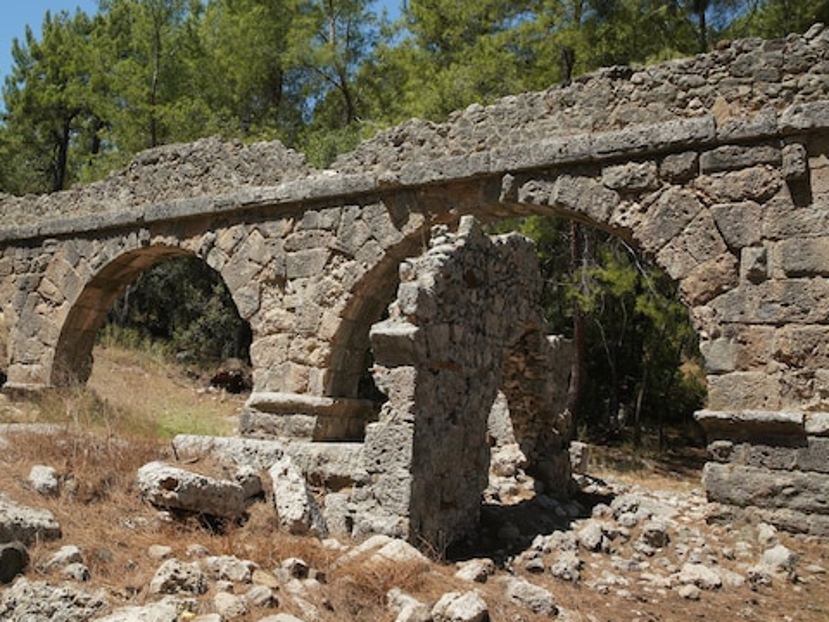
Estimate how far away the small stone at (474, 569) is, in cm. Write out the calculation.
Edges: (456, 571), (493, 571)
Real size ≈ 22.9 cm
Size in the image = 493 − 456 = 37 px
Focal length ≈ 820 px
Distance = focal length × real size / size in the image = 820 × 22.9 / 37 = 507.5 cm
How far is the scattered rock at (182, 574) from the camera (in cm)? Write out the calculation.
Edges: (150, 582), (206, 582)
Real size ≈ 26.8 cm
Size in the image = 206 − 150 = 56 px
Distance = focal length × real size / size in the image = 820 × 26.8 / 56 = 392.4 cm
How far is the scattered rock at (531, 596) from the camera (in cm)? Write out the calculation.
Edges: (505, 586), (558, 608)
Real size ≈ 31.4 cm
Size in the image = √((558 − 505)² + (608 − 586)²) = 57 px
Distance = focal length × real size / size in the image = 820 × 31.4 / 57 = 451.7 cm
